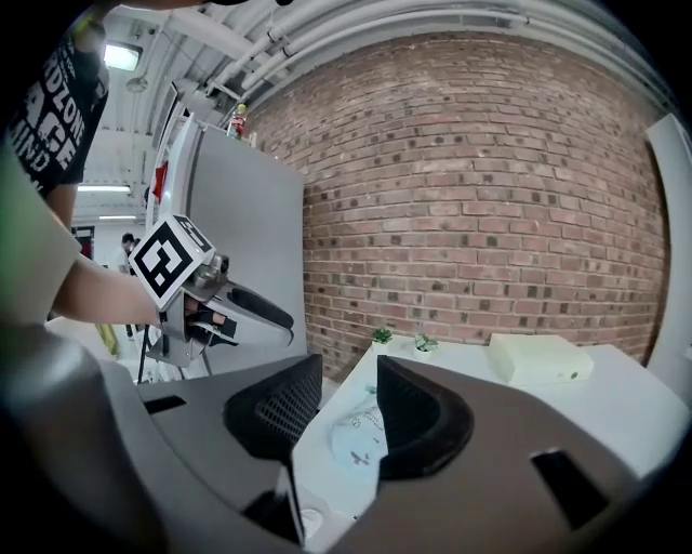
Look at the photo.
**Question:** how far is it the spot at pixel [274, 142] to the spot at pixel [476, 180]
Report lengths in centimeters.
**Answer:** About 124 centimeters

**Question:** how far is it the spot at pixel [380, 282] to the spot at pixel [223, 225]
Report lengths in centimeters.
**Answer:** About 62 centimeters

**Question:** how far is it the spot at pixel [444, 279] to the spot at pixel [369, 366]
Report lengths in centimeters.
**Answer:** About 42 centimeters

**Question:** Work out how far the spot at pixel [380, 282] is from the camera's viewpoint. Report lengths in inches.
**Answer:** About 27 inches

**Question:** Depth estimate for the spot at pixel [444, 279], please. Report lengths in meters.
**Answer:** About 0.57 meters

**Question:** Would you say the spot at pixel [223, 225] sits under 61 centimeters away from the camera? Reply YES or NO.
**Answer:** YES

